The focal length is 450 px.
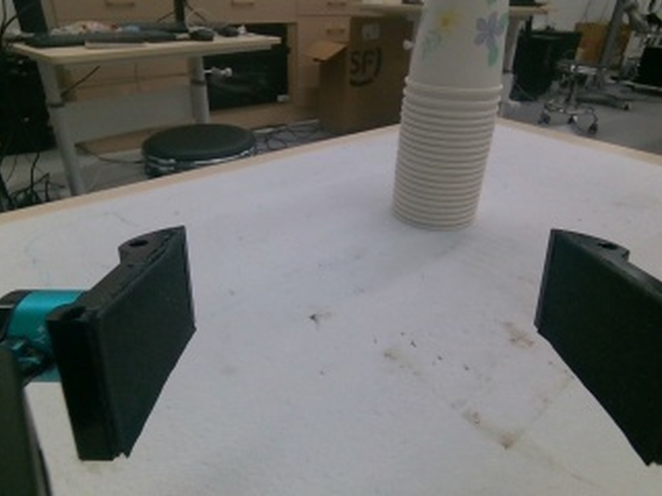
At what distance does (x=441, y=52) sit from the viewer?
308 millimetres

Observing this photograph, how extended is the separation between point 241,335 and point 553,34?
3886mm

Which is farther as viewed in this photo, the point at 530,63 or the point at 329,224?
the point at 530,63

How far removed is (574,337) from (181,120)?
2064 mm

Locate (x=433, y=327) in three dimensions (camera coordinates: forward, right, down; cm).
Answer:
(26.1, 5.9, 4.6)

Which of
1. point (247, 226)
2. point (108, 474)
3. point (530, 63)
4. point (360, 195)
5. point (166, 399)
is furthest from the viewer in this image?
point (530, 63)

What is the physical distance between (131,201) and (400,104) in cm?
256.5

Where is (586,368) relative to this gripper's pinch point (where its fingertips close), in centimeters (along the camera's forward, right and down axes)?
(-2.6, 4.2, 1.6)

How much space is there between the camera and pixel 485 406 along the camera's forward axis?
212 mm

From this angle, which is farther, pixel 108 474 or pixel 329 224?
pixel 329 224

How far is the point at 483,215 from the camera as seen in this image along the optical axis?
39.2cm

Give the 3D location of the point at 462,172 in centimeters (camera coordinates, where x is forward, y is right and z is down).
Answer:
(34.3, 10.0, -5.8)

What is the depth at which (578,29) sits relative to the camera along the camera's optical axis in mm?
3720

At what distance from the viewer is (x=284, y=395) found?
0.214m

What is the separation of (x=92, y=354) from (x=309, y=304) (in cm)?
21.2

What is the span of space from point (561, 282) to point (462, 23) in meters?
0.256

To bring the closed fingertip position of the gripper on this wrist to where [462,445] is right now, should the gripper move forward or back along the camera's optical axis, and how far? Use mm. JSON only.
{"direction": "forward", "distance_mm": 80}

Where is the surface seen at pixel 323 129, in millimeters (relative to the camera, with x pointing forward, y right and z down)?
(2847, -46, -754)

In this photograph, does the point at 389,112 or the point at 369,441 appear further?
the point at 389,112

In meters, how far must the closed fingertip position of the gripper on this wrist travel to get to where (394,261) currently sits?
0.212

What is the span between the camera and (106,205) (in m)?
0.389

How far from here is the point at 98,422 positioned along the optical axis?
6.8cm

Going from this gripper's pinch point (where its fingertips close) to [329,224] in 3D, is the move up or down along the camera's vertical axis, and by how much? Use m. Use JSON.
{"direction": "up", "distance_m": 0.027}

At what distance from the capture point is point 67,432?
0.193 metres

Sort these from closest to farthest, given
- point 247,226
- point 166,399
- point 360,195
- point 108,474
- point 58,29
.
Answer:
point 108,474 → point 166,399 → point 247,226 → point 360,195 → point 58,29

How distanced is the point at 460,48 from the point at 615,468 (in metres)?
0.256

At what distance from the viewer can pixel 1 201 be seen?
139.8 cm
